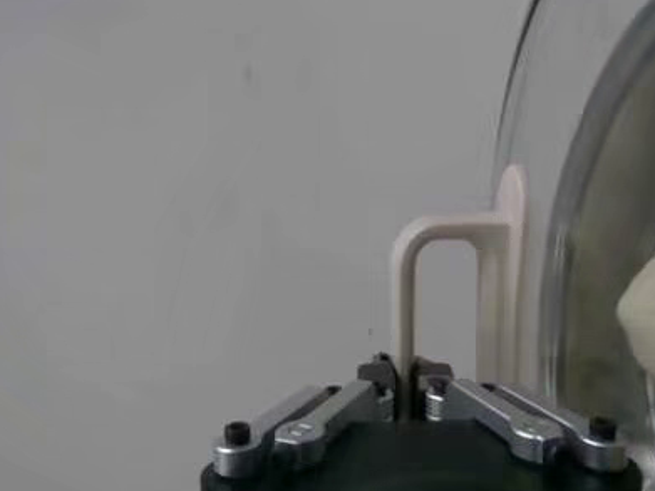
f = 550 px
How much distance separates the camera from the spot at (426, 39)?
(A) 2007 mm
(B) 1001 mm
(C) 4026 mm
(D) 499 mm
D
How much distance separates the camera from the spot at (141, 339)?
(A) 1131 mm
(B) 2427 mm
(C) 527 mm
C
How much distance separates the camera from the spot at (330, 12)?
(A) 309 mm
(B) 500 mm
B
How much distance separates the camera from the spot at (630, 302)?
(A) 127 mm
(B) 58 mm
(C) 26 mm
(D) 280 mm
D
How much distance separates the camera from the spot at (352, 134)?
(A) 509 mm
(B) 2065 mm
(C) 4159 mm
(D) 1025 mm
A
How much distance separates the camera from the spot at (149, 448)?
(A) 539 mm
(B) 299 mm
A
